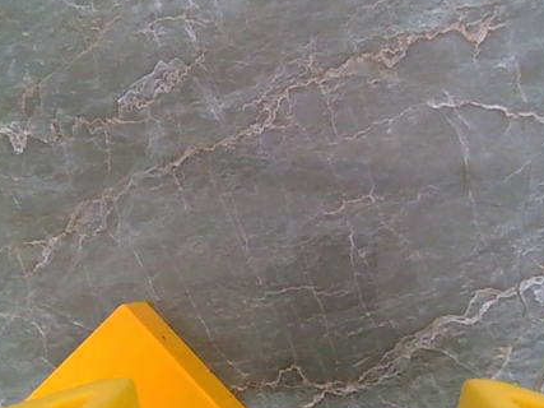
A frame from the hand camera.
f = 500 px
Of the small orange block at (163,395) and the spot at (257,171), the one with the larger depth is the spot at (257,171).
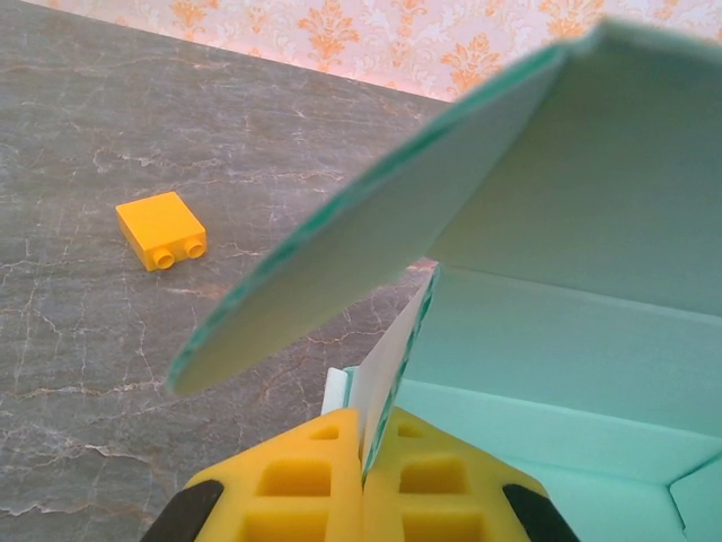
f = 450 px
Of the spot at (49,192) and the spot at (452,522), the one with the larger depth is the spot at (49,192).
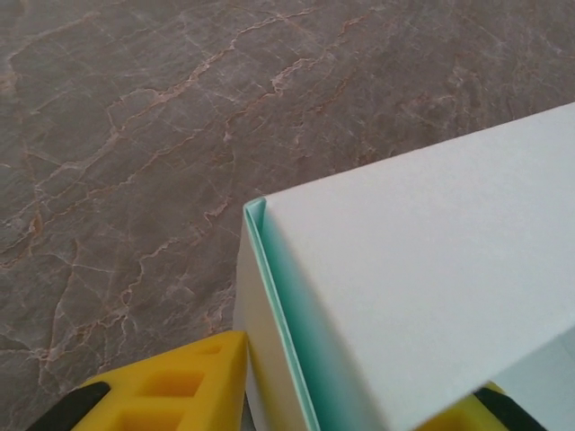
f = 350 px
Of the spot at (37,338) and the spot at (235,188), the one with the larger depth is the spot at (235,188).
